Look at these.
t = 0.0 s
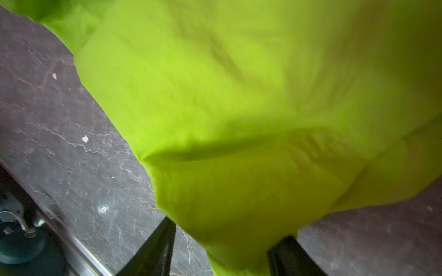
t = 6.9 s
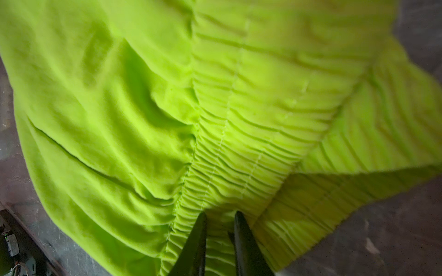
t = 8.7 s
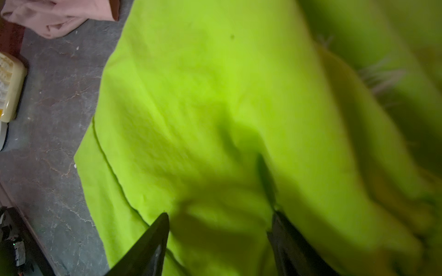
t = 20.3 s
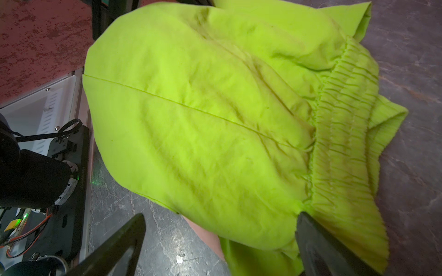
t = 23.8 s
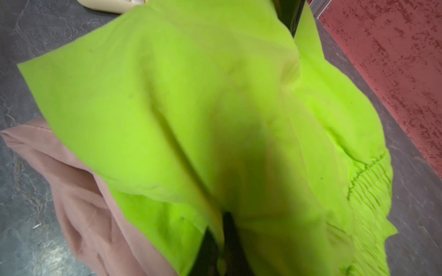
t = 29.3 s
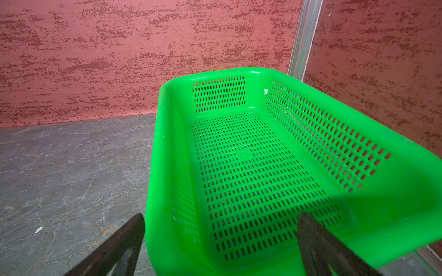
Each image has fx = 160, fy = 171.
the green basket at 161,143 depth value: 177mm
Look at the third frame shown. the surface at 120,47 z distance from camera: 124mm
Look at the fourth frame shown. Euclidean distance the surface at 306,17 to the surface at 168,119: 157mm
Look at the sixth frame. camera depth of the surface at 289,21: 388mm
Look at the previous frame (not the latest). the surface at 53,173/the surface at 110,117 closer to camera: the surface at 110,117
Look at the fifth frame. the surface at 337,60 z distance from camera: 403mm
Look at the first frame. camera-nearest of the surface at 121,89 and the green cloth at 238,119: the green cloth at 238,119
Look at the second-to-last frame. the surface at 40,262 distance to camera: 110mm
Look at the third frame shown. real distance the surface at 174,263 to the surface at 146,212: 36mm
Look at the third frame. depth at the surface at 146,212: 111mm
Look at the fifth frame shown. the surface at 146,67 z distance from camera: 94mm
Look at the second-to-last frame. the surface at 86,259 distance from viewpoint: 113mm
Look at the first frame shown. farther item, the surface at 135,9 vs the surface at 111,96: the surface at 111,96
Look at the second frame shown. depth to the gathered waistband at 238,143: 76mm
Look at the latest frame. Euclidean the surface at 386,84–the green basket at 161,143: 348mm
